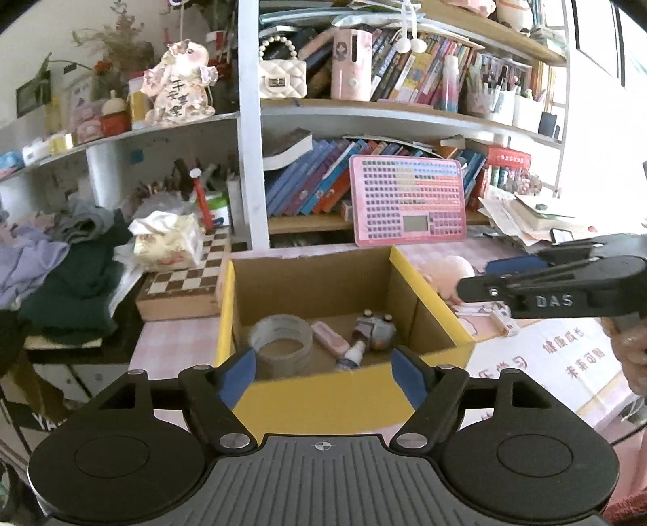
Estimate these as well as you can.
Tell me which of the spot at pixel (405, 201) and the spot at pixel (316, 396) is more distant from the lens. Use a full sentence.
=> Of the spot at pixel (405, 201) and the spot at pixel (316, 396), the one with the larger depth is the spot at pixel (405, 201).
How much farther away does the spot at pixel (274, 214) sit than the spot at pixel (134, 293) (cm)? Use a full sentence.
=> The spot at pixel (274, 214) sits deeper in the scene than the spot at pixel (134, 293), by 26.5 cm.
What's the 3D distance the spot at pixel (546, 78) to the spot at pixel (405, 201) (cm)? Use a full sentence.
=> The direct distance between the spot at pixel (546, 78) and the spot at pixel (405, 201) works out to 68.2 cm.
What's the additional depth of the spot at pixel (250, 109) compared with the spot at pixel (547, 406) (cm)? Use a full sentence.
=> Subtracting the depth of the spot at pixel (547, 406) from that of the spot at pixel (250, 109) gives 44.4 cm.
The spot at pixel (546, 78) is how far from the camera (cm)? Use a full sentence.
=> The spot at pixel (546, 78) appears at a camera distance of 59.3 cm.
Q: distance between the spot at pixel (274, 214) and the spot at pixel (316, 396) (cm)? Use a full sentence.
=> The spot at pixel (274, 214) and the spot at pixel (316, 396) are 56.1 cm apart.
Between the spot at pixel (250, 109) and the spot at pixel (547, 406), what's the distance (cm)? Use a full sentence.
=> The Euclidean distance from the spot at pixel (250, 109) to the spot at pixel (547, 406) measures 61.5 cm.
